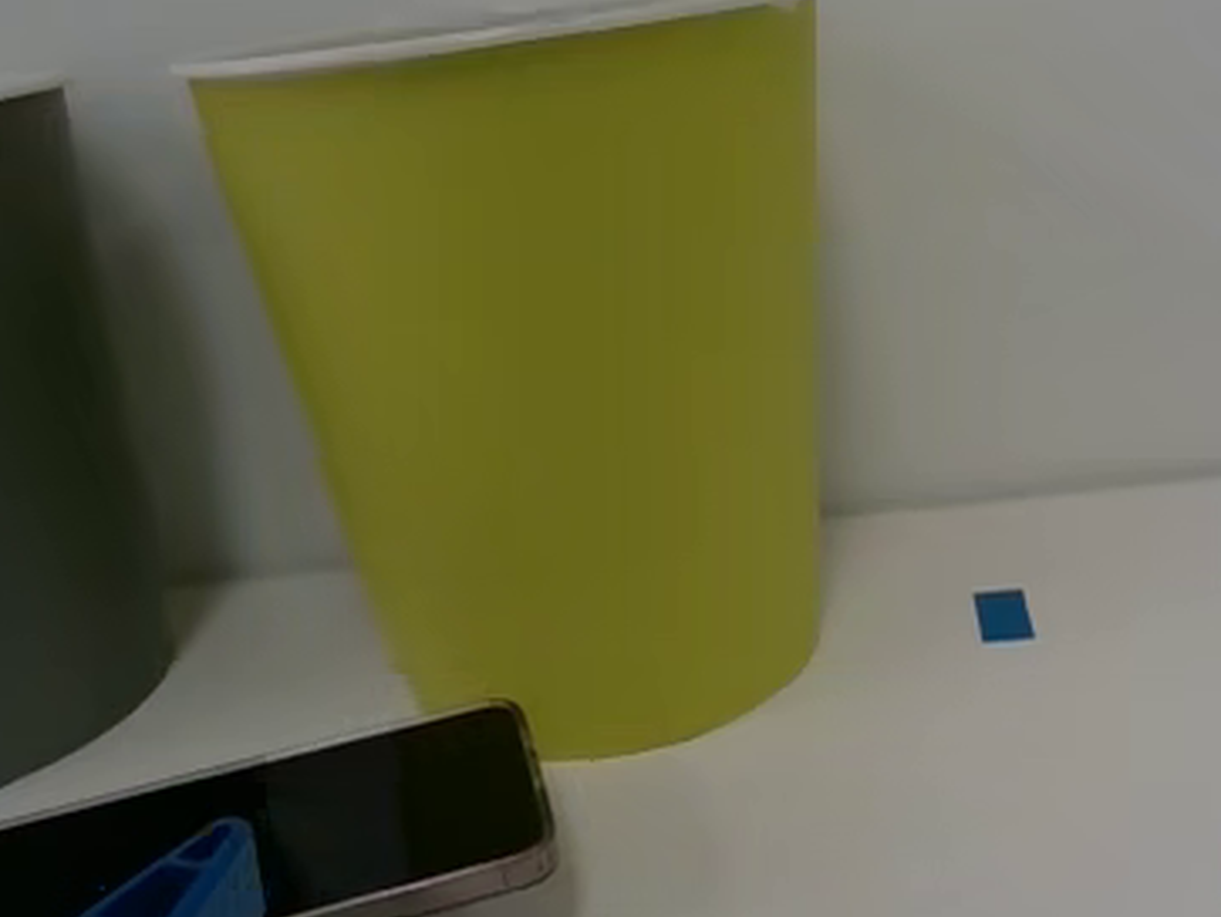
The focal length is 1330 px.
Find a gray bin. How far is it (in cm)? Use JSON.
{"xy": [52, 581], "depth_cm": 46.3}
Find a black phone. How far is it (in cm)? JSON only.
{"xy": [345, 837], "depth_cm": 34.5}
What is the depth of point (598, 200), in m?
0.358
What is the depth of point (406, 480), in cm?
40.2
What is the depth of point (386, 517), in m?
0.416
